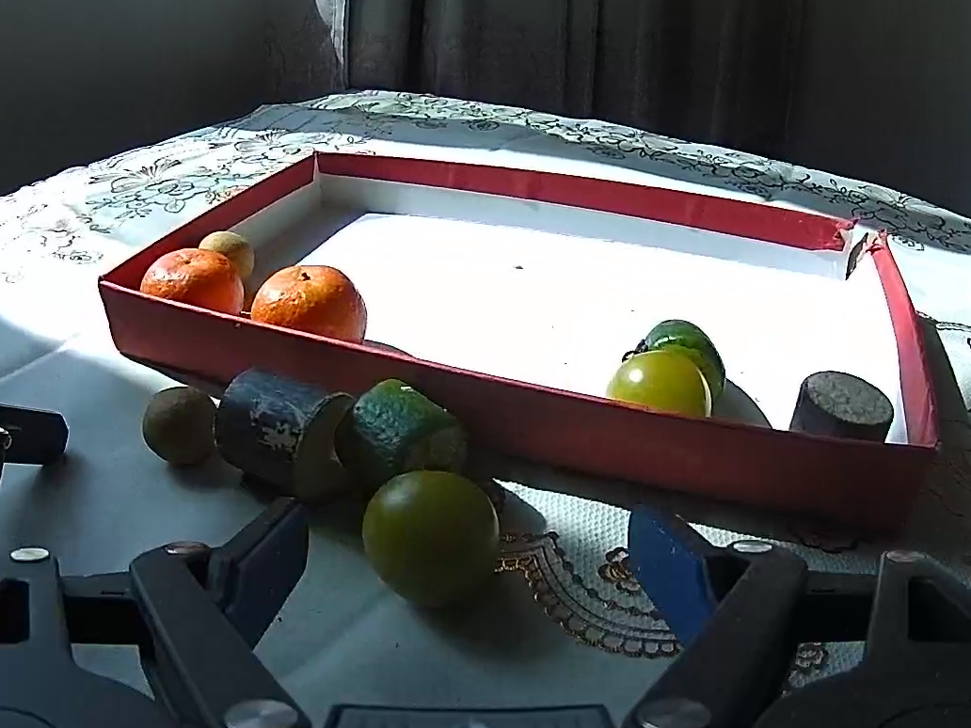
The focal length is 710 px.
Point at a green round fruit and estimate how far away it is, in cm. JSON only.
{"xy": [430, 537], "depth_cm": 16.5}
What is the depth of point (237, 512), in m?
0.20
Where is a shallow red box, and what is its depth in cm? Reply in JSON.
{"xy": [796, 473], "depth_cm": 18.9}
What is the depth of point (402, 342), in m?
0.28
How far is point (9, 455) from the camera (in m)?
0.19
